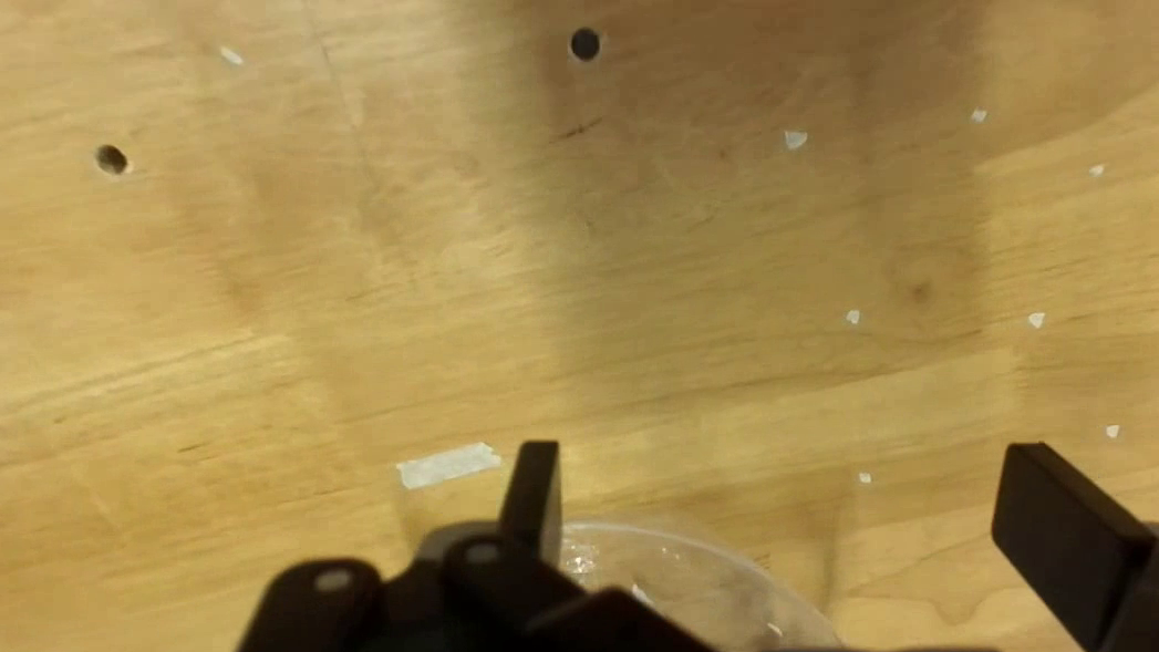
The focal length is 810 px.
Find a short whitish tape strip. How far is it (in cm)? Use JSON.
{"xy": [446, 466], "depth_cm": 33.6}
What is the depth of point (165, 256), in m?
0.286
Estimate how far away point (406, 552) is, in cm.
35.6
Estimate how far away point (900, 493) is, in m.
0.357
